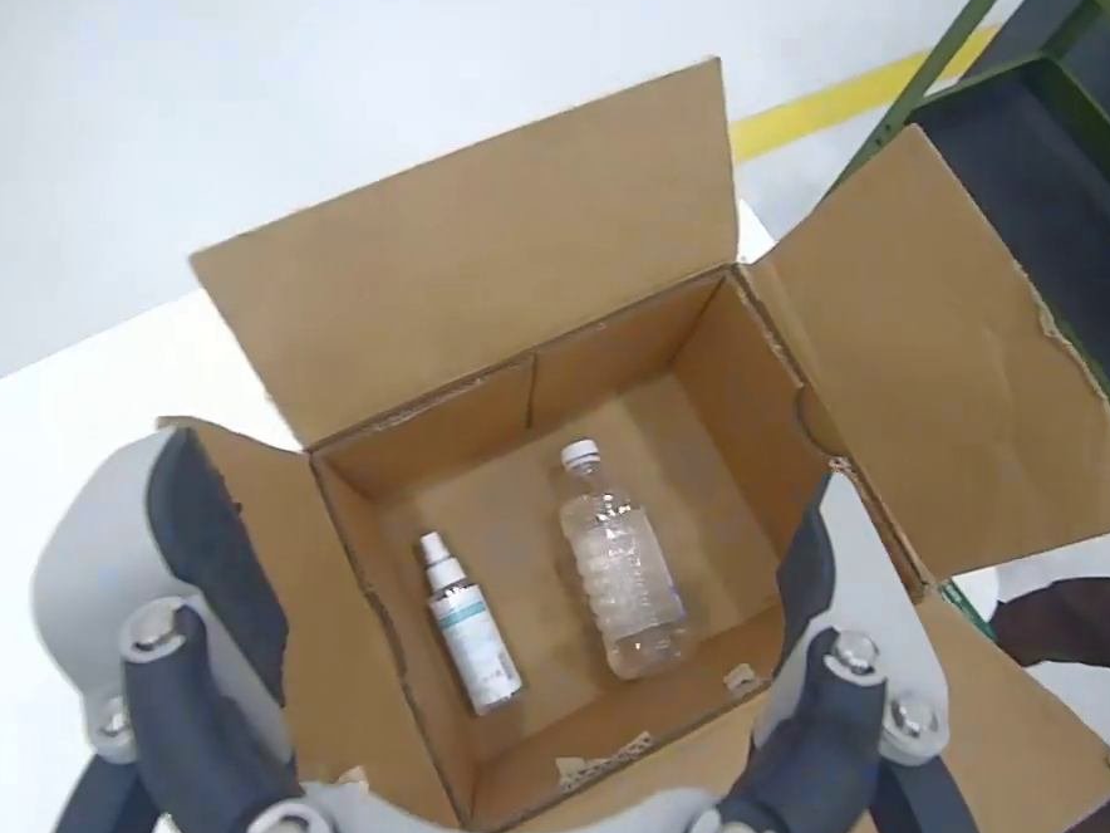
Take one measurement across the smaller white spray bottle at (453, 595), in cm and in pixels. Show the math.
Actual span: about 13.7 cm
Edge pixels: (427, 533), (500, 702)
Apparent span = sqrt((500 - 427)^2 + (702 - 533)^2) = 184 px
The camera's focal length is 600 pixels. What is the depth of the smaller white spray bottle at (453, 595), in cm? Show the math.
Distance = focal length * actual span / apparent span = 600 * 13.7 / 184 = 44.7 cm
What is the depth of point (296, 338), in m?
0.33
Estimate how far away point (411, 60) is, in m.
1.38
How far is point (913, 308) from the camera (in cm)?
32.7
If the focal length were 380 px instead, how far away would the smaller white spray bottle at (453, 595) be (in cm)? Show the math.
Distance = focal length * actual span / apparent span = 380 * 13.7 / 184 = 28.3 cm
